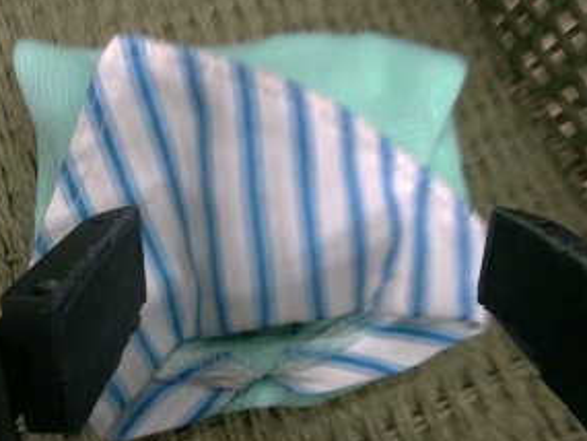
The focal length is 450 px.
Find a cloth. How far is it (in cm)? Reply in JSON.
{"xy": [281, 227], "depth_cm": 13.0}
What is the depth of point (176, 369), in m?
0.138
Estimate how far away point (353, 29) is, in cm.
19.3
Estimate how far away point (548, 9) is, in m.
0.164
